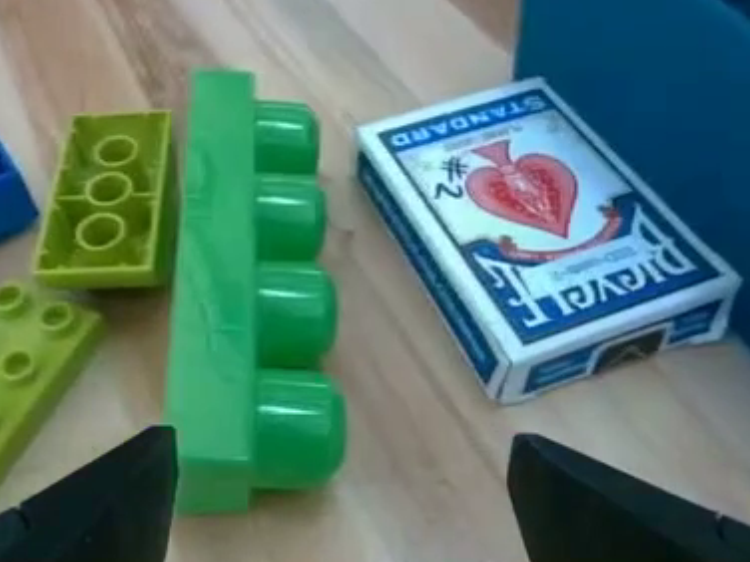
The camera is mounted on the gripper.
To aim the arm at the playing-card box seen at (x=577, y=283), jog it 63mm right and 13mm up.
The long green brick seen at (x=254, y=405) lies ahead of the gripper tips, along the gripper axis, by 27mm.
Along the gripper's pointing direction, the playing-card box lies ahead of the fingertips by 62mm.
